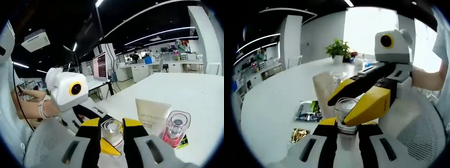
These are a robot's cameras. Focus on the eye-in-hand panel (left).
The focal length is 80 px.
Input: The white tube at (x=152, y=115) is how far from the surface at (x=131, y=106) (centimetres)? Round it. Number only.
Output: 33
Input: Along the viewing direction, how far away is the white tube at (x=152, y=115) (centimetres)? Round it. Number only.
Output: 10
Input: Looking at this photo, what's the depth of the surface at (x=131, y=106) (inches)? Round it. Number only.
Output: 16
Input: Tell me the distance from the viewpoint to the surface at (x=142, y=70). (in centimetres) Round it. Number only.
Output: 260
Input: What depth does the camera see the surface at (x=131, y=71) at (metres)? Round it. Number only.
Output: 3.82
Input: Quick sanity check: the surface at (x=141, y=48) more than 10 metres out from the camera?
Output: No
